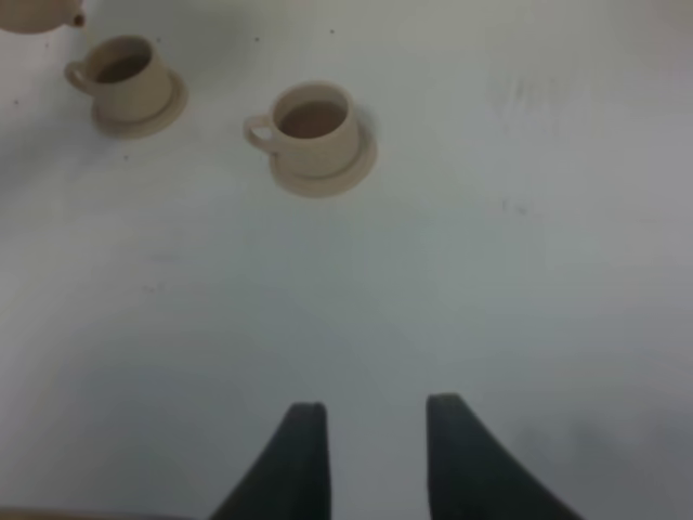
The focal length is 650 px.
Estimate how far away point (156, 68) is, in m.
0.42
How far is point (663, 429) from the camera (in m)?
0.10
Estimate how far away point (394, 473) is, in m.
0.29
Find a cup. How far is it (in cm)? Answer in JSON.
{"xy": [311, 121], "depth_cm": 39.0}
